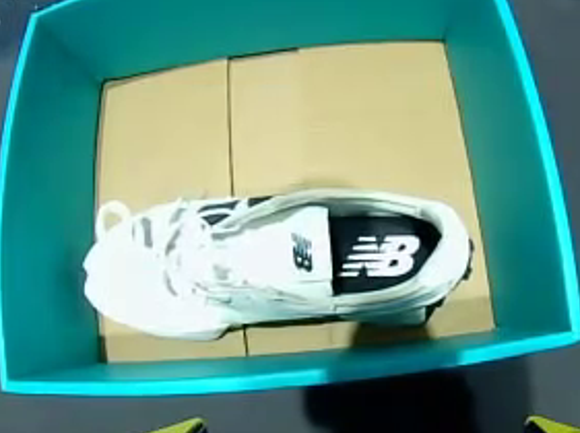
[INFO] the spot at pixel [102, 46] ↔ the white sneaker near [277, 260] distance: 278 mm
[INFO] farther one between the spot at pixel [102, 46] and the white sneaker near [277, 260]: the spot at pixel [102, 46]
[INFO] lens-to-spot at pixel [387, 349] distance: 263 mm
